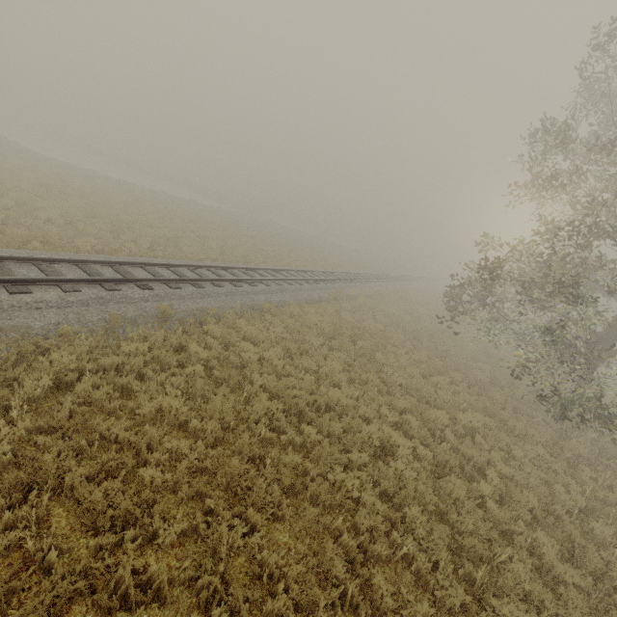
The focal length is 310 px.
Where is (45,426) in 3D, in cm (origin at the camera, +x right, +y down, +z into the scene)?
(-442, 199, 519)

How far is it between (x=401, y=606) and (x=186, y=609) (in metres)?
3.19

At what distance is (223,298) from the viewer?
12422mm

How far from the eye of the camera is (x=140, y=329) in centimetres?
860

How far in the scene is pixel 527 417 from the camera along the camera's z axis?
12758 millimetres

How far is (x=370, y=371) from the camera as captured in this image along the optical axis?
11.5 metres

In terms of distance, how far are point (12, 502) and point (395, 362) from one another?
12.0m

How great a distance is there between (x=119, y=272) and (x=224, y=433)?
287 inches

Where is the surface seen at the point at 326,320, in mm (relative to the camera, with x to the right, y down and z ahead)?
(882, 596, 15258)

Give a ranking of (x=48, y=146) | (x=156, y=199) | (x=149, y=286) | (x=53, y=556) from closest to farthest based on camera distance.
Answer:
(x=53, y=556)
(x=149, y=286)
(x=156, y=199)
(x=48, y=146)

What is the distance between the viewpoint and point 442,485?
6883 mm

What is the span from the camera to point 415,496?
629cm

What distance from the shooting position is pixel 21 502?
167 inches

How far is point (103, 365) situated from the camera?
6.89 meters

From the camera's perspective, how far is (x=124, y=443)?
5.45 meters

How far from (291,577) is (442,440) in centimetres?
658

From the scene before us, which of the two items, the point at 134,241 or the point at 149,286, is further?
the point at 134,241

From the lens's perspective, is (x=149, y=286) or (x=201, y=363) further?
(x=149, y=286)

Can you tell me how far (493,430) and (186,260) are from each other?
1457 cm

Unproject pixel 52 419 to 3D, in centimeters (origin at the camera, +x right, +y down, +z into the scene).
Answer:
(-439, 191, 530)

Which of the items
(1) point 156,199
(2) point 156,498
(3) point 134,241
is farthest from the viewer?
(1) point 156,199

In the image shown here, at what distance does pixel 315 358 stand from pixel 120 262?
786 centimetres
